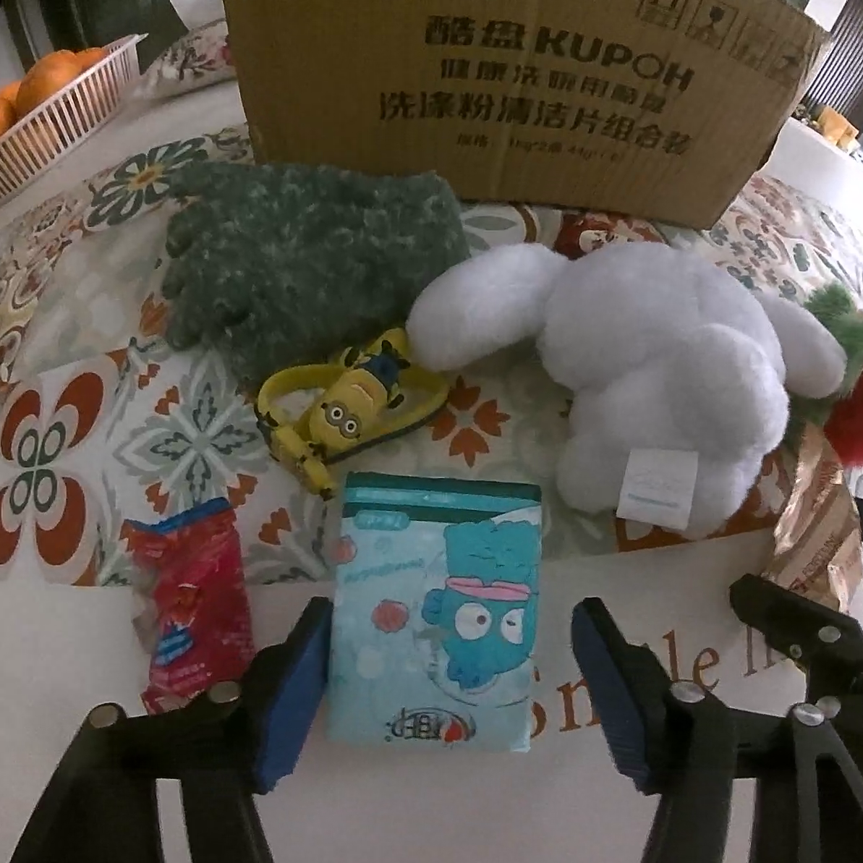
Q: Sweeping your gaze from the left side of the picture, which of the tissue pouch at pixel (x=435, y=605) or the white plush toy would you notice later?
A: the white plush toy
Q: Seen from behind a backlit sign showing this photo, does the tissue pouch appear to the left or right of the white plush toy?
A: right
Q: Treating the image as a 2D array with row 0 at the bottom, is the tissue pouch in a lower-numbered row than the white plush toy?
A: yes
